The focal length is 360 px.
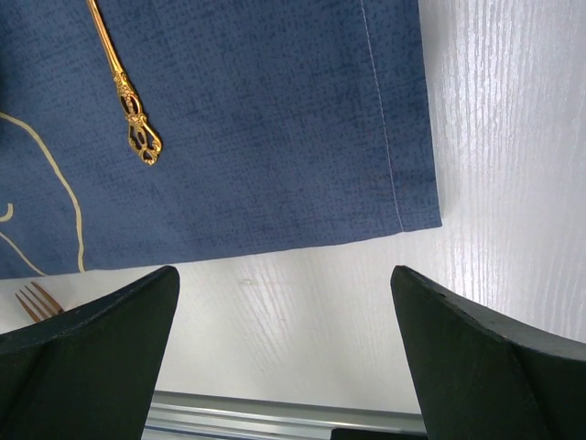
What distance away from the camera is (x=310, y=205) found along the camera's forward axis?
0.203 metres

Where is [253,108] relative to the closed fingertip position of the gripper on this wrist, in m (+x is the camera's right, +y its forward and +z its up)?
(-0.016, 0.028, 0.077)

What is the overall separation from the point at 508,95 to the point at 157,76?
0.162 m

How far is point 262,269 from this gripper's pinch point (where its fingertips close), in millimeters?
101

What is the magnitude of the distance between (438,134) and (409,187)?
2.8cm

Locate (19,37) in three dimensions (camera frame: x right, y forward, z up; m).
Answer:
(-0.139, 0.180, 0.094)

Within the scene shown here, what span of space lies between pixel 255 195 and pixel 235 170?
0.061 ft

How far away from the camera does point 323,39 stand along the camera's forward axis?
0.149m

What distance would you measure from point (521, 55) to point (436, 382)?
0.128 m

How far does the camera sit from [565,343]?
7.5 cm

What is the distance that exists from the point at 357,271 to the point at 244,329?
0.119 metres

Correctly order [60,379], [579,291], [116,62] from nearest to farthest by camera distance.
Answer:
[60,379] < [116,62] < [579,291]

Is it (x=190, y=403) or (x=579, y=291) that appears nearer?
(x=579, y=291)

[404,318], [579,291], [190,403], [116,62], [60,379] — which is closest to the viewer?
[60,379]

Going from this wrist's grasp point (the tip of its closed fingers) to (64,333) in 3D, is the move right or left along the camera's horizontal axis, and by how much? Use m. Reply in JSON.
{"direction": "left", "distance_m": 0.047}

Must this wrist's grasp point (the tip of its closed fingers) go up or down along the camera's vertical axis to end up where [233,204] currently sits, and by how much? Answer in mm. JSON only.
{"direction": "up", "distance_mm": 31}

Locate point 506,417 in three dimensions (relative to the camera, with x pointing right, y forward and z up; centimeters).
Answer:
(4.3, 7.2, -3.9)

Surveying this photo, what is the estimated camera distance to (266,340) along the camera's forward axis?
0.300 meters

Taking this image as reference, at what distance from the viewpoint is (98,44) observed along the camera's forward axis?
0.174m

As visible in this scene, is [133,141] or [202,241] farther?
[202,241]

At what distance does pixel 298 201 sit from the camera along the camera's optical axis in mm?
203

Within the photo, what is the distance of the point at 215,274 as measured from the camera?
26.1 cm

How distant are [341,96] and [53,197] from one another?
0.209m

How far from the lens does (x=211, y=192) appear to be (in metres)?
0.215

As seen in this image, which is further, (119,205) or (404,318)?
(119,205)

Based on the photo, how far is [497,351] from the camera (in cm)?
7.4

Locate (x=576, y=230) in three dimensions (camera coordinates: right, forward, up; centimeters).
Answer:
(14.4, 18.0, -0.4)
